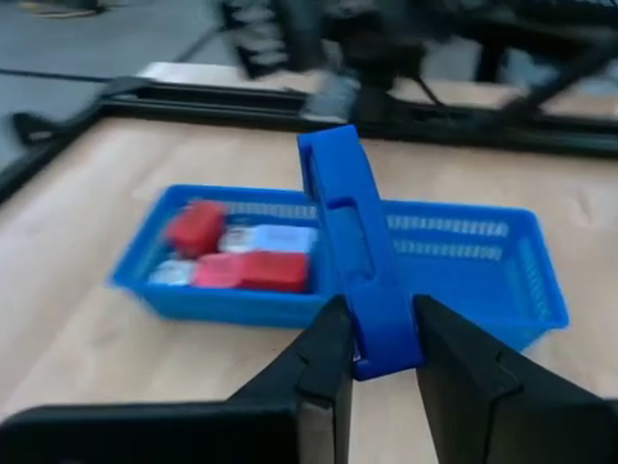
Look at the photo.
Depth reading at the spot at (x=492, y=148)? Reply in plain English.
The camera is separated from the spot at (x=492, y=148) by 48.2 cm.
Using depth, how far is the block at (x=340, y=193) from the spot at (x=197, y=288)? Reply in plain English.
Measured point to point, the block at (x=340, y=193) and the spot at (x=197, y=288) are 21.3 cm apart.
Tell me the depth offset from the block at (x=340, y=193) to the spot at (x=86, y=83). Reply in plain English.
The extra depth of the spot at (x=86, y=83) over the block at (x=340, y=193) is 251.9 cm.
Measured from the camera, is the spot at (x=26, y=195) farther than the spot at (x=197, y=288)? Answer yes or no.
yes
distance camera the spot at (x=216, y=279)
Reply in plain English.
From the viewpoint of this photo, the spot at (x=216, y=279) is 30.9 cm away.
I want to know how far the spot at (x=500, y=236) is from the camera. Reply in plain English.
The spot at (x=500, y=236) is at a depth of 33.6 cm.
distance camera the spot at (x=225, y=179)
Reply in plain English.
The spot at (x=225, y=179) is at a depth of 46.7 cm.
